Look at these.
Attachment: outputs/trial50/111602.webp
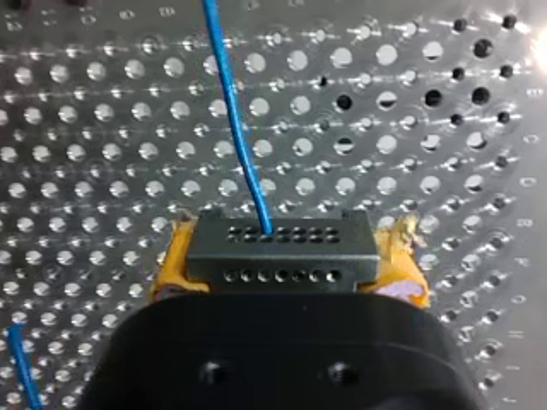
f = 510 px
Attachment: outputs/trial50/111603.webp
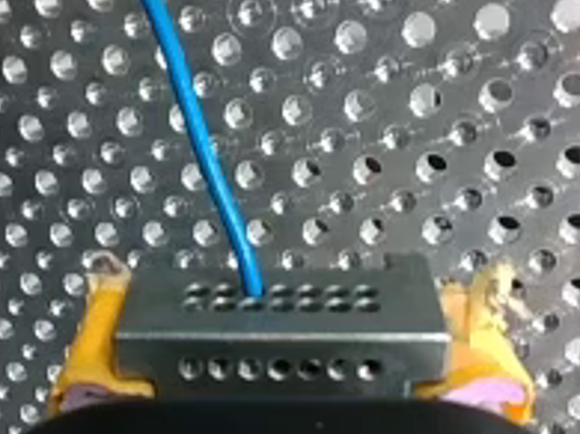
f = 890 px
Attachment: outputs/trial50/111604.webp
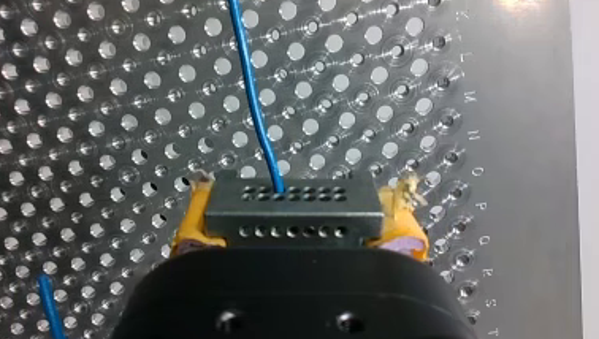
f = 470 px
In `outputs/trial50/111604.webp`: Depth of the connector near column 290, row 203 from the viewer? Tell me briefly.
Maybe 4.7 inches.
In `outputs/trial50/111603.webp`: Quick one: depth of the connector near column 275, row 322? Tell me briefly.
Close to 4.6 inches.
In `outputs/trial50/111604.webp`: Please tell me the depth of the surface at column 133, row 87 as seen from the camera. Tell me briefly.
Roughly 10.3 inches from the viewpoint.
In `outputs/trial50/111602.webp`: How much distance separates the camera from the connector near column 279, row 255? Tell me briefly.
Its depth is about 4.5 inches.
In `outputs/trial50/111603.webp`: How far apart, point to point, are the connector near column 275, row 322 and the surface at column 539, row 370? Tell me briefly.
Roughly 7.3 inches.
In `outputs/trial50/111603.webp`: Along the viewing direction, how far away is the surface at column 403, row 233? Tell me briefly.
11.0 inches or so.
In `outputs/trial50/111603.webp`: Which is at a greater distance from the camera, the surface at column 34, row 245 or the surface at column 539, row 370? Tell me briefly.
The surface at column 34, row 245 is the farther one.
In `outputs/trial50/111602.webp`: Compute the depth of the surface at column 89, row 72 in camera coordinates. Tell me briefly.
It's about 10.2 inches away.
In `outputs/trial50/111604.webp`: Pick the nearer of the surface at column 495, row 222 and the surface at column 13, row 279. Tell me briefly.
The surface at column 495, row 222 is closer to the camera.
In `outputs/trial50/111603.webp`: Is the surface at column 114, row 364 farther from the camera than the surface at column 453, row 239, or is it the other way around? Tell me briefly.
Farther: the surface at column 453, row 239
